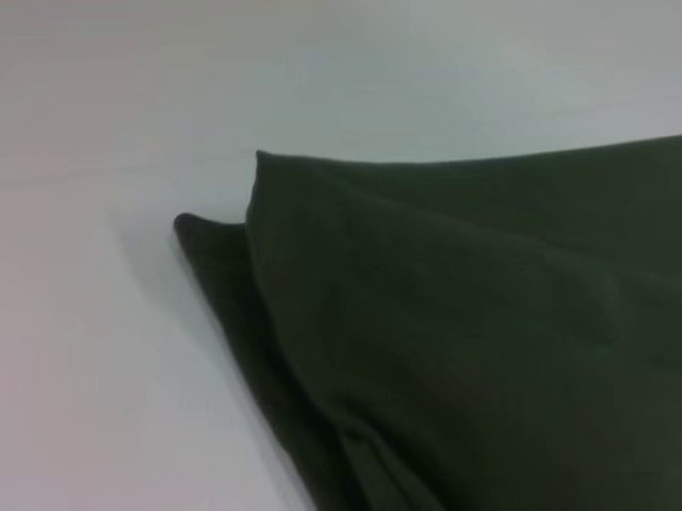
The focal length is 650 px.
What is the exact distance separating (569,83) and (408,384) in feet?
1.256

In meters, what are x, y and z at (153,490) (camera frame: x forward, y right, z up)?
(0.209, -0.057, -0.074)

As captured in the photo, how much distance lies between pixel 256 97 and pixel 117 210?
0.143 metres

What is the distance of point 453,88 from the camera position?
0.474 m

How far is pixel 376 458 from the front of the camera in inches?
8.18

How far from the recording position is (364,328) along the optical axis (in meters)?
0.232

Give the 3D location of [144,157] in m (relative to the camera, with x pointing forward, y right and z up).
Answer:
(0.348, -0.101, 0.055)

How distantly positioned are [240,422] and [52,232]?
0.130 m

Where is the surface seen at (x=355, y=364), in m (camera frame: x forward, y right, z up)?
(0.225, 0.007, -0.037)

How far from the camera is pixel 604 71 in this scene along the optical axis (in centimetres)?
54.7

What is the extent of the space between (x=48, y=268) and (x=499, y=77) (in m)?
0.365

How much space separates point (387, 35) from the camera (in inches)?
20.85

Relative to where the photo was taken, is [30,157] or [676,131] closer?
[30,157]

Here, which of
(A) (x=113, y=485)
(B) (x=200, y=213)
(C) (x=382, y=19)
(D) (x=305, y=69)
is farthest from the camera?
(C) (x=382, y=19)

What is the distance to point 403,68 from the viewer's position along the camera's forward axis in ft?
1.599

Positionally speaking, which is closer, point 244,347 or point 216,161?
point 244,347

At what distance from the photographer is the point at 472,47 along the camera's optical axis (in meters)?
0.539

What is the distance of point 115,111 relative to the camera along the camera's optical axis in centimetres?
37.9

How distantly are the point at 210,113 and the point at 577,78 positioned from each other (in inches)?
12.08

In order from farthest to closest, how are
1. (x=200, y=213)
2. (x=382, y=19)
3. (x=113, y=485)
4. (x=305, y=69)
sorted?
(x=382, y=19) > (x=305, y=69) > (x=200, y=213) > (x=113, y=485)

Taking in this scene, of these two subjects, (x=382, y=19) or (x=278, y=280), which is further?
(x=382, y=19)

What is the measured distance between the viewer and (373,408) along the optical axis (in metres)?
0.216

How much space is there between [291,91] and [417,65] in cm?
11.7
